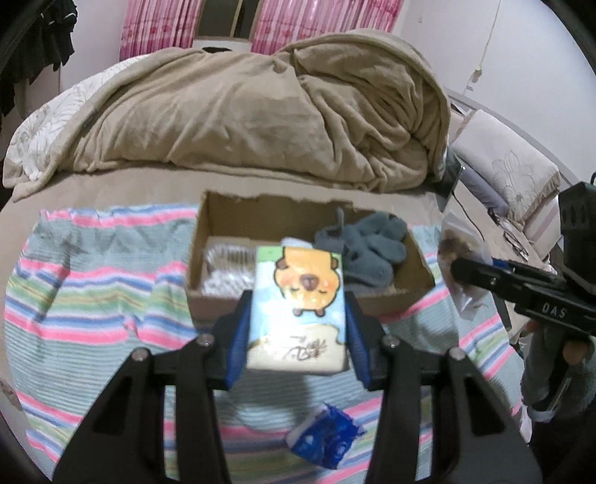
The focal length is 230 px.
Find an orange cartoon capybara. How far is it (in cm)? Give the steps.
Location: (305, 276)
Edge pixels: (275, 281), (339, 282)
Apparent span = sqrt((339 - 275)^2 + (282 - 281)^2) = 64 px
Physical span: about 3.2 cm
Depth = focal length * physical span / apparent span = 230 * 3.2 / 64 = 11.5 cm
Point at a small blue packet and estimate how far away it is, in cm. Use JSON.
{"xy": [340, 430], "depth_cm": 15.4}
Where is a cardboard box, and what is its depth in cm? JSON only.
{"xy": [263, 217], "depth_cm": 26.5}
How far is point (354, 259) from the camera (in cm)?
26.6
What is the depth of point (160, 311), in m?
0.18
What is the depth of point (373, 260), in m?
0.26
